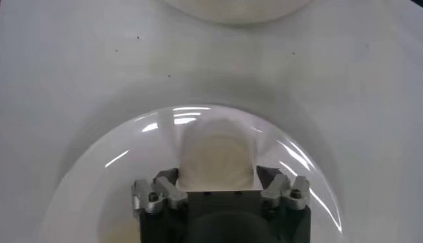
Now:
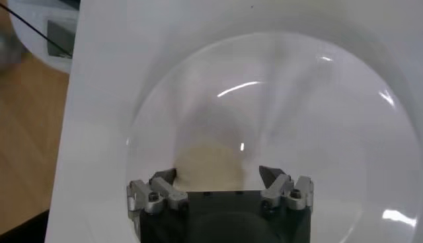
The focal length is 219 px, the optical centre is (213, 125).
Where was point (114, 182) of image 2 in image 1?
out of view
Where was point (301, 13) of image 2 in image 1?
[216, 79]
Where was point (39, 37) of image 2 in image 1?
out of view
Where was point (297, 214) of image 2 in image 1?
on the gripper
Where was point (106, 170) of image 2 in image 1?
out of view
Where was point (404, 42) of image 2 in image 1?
[314, 98]
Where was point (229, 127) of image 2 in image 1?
hidden
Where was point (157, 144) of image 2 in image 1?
[77, 230]
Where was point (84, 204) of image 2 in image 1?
out of view
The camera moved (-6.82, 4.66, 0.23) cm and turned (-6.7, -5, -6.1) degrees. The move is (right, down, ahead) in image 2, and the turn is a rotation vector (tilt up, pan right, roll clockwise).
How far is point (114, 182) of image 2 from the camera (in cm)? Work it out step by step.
Same point in image 1: out of view, so can't triangulate
Estimated depth ≈ 26.5 cm
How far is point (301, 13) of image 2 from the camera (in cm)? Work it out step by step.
Same point in image 1: (216, 79)
Lens distortion: small
Corrected for the turn = (216, 79) rotated by (6.7, 5, 6.1) degrees = (242, 53)
Parallax in x = 242 - 301 = -59 px
Pixels from centre = 242 - 213 = 29 px
Depth = (focal length × move right - pixels from centre × move ahead) / parallax = (219 × (-6.82) - 29 × 0.23) / (-59) = (-1493.58 - 6.67) / (-59) = -1500.25 / (-59) = 25.4 cm
